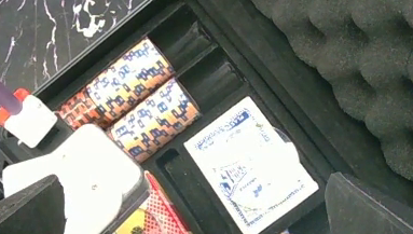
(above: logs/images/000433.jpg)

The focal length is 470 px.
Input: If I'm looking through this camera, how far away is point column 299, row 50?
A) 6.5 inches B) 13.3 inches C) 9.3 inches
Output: B
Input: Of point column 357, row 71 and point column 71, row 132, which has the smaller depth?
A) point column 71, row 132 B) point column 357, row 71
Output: A
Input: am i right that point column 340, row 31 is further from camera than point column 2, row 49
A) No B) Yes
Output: A
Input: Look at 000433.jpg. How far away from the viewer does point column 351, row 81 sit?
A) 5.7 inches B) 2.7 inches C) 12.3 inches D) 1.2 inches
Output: C
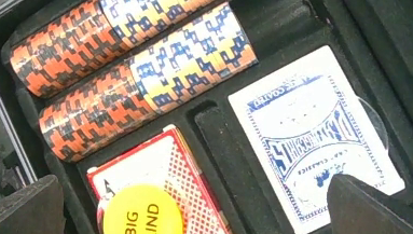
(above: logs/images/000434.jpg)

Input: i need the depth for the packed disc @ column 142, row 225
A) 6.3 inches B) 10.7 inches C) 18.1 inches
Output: B
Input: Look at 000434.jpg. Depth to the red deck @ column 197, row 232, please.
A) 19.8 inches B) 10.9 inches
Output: B
